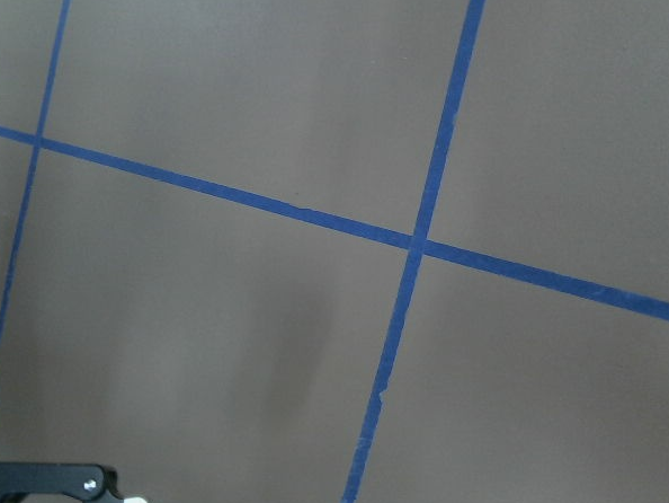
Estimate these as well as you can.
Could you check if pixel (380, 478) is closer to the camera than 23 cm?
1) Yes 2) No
2
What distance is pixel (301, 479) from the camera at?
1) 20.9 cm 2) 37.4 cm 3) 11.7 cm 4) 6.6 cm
2
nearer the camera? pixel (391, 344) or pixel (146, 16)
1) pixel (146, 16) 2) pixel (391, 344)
2
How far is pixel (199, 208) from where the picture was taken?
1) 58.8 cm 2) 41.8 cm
2
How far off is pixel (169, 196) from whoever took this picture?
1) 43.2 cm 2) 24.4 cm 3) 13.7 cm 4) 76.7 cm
1
